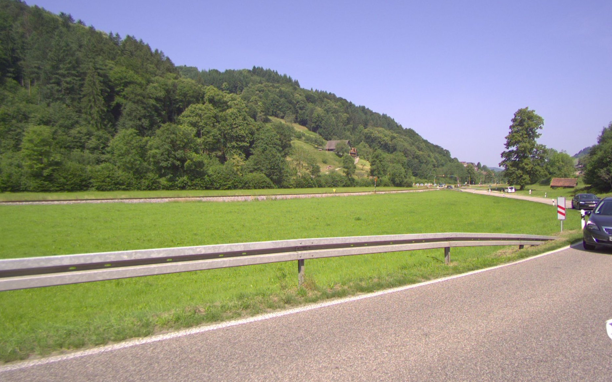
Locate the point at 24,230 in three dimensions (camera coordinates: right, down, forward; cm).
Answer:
(-1870, 255, 2166)

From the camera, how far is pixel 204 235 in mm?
21993

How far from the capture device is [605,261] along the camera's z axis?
7481 millimetres

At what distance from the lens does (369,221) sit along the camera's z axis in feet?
99.7

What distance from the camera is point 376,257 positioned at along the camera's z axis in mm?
16536

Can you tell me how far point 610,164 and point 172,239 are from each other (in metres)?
73.5

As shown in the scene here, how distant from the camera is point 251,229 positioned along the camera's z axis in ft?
82.0

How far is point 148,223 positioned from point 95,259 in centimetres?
963

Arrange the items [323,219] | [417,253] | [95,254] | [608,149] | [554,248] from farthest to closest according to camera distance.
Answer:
1. [608,149]
2. [323,219]
3. [95,254]
4. [417,253]
5. [554,248]

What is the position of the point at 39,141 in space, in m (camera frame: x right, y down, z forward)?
(-58.07, -10.32, 71.01)

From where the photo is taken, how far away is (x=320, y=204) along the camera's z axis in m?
46.9

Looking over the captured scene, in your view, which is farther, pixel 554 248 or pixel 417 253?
pixel 417 253

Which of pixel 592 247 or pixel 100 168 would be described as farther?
pixel 100 168

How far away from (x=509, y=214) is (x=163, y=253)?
35.2 meters

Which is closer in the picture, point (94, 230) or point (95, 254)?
point (95, 254)

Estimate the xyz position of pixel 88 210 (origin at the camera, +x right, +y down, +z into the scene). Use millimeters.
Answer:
(-21227, 1880, 31844)

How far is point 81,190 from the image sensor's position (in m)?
67.7

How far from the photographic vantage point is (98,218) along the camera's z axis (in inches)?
1114

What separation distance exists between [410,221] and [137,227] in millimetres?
23410

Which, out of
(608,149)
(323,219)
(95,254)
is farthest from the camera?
(608,149)

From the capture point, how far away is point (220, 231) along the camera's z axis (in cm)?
2370

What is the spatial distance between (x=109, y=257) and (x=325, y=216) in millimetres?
20215

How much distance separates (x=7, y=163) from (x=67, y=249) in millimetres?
78805
